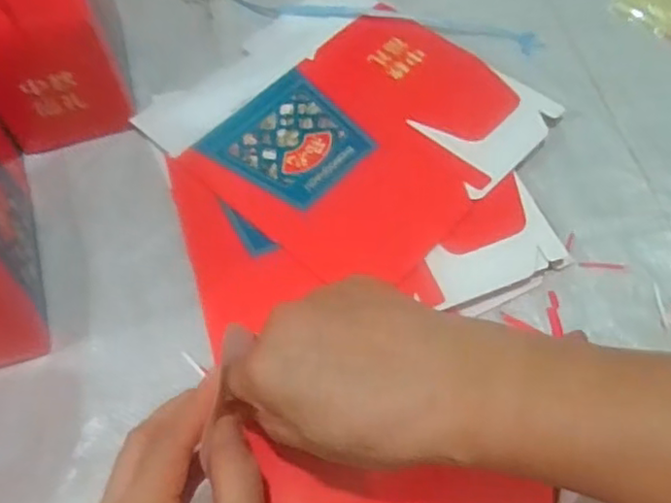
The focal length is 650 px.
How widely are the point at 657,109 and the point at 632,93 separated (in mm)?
26

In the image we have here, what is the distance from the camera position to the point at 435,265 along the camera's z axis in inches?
19.66

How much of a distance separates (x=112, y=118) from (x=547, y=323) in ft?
1.339

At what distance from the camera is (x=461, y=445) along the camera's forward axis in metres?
0.234

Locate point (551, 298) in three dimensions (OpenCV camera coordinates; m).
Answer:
(0.165, 0.037, 0.497)

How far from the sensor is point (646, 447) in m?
0.215

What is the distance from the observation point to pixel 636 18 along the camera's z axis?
62.8cm

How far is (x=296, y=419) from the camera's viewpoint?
261 mm

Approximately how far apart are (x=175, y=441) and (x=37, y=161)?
391mm

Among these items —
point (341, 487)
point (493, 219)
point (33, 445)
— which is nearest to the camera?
point (341, 487)

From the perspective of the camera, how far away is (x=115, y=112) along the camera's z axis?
0.592 m

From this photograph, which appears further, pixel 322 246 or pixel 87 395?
pixel 322 246

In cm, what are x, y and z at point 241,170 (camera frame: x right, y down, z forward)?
(-7.8, -6.6, 55.7)

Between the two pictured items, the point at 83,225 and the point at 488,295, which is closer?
the point at 488,295

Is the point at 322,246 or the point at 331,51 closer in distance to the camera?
the point at 322,246

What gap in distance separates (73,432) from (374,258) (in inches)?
10.00

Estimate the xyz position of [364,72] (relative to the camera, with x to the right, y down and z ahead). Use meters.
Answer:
(0.027, -0.159, 0.607)

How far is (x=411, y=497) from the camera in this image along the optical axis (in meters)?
0.324

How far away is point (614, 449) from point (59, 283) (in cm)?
44.2

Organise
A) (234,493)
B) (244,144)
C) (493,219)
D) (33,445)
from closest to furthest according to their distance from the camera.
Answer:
(234,493), (33,445), (493,219), (244,144)

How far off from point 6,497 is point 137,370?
0.400ft

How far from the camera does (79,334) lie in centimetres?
49.9

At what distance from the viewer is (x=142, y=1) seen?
0.695 meters
